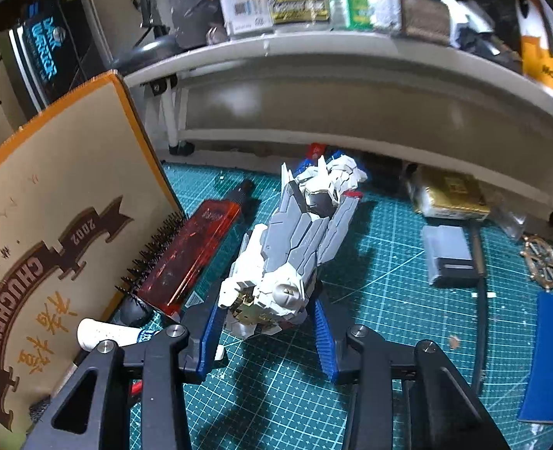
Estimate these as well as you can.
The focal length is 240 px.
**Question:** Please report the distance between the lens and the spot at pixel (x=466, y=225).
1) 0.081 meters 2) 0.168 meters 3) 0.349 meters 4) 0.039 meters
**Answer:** 2

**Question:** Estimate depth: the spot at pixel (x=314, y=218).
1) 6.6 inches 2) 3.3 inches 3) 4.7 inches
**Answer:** 3

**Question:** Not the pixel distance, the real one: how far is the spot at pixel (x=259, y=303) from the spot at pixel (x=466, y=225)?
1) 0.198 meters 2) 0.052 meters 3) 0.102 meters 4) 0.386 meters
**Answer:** 1

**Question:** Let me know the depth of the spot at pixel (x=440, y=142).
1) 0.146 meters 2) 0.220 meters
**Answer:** 2

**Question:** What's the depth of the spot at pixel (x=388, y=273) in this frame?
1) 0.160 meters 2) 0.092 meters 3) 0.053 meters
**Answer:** 1

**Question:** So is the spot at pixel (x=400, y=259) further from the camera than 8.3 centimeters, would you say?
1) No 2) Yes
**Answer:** 2

